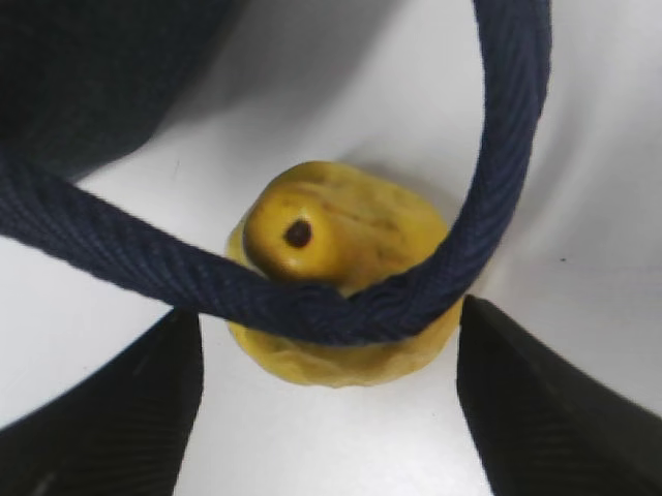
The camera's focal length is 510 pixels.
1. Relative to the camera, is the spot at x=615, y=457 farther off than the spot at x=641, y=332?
no
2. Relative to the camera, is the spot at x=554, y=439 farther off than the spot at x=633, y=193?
no
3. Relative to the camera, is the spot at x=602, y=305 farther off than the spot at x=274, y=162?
no
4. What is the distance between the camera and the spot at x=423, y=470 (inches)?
The spot at x=423, y=470 sits 7.0 inches from the camera.
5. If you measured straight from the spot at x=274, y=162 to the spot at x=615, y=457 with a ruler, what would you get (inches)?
Straight-line distance, the spot at x=274, y=162 to the spot at x=615, y=457: 6.9 inches.
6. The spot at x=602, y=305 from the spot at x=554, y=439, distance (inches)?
Taking depth into account, the spot at x=602, y=305 and the spot at x=554, y=439 are 4.3 inches apart.
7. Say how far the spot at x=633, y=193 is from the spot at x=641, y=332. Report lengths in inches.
As the crow flies, the spot at x=633, y=193 to the spot at x=641, y=332 is 1.8 inches.
